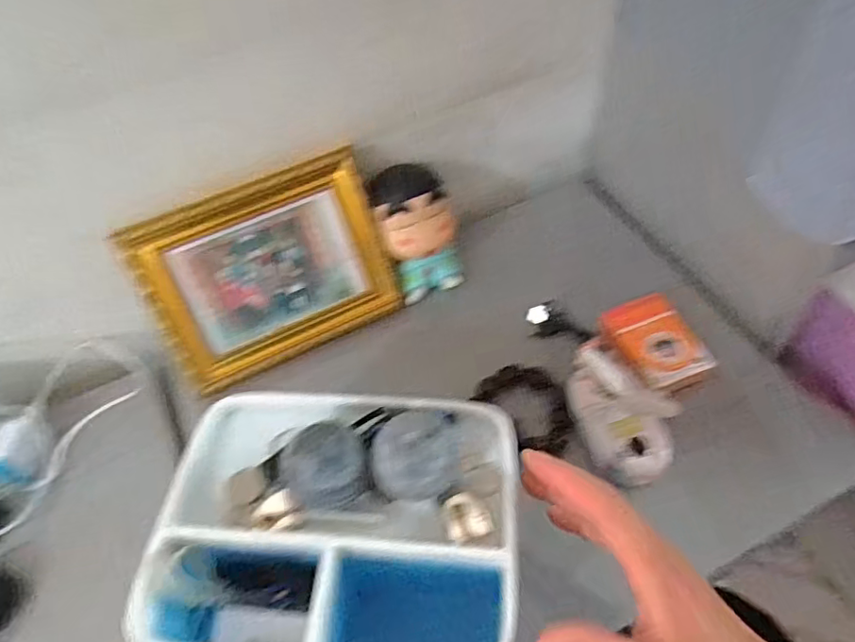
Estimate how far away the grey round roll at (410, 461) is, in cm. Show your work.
Endpoints: (415, 409), (415, 501)
Actual size: about 5.3 cm
Apparent size = 501 - 409 = 92 px
Focal length: about 580 px
Depth = focal length * actual size / apparent size = 580 * 5.3 / 92 = 33.4 cm
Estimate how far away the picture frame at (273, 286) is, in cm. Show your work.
Endpoints: (151, 312), (375, 226)
Actual size: about 21.2 cm
Apparent size = sqrt((375 - 151)^2 + (312 - 226)^2) = 240 px
Depth = focal length * actual size / apparent size = 580 * 21.2 / 240 = 51.2 cm
